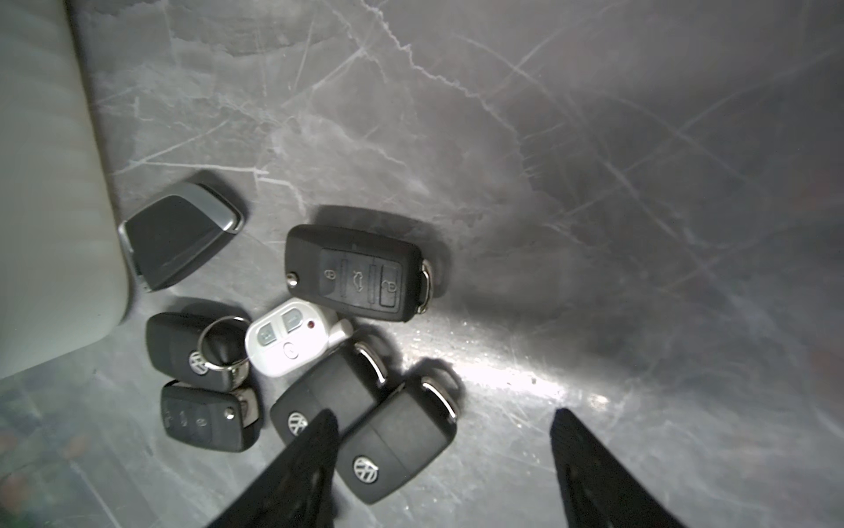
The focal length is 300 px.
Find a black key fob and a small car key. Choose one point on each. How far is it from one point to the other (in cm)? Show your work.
Black key fob: at (358, 272), depth ≈ 12.6 cm
Small car key: at (409, 430), depth ≈ 13.1 cm
Gap across the image ≈ 6.9 cm
Depth gap = 13.1 − 12.6 = 0.5 cm
Straight-line distance = √(gap across the image² + depth gap²) = √(6.9² + 0.5²) = 6.9 cm
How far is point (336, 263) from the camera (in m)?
0.13
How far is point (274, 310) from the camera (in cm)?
14.9
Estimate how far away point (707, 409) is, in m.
0.11
